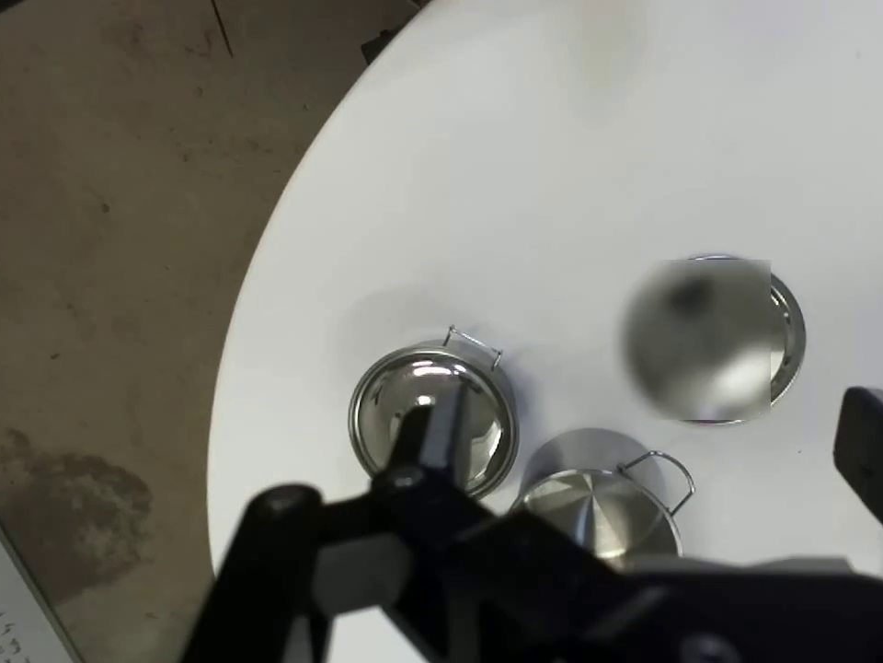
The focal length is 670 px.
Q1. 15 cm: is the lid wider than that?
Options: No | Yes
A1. No

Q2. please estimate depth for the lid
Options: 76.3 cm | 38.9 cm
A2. 38.9 cm

